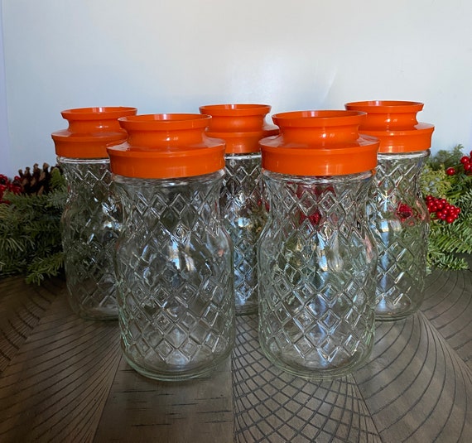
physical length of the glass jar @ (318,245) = 213 mm
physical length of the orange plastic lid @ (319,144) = 85 mm
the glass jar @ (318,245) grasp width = 92 mm
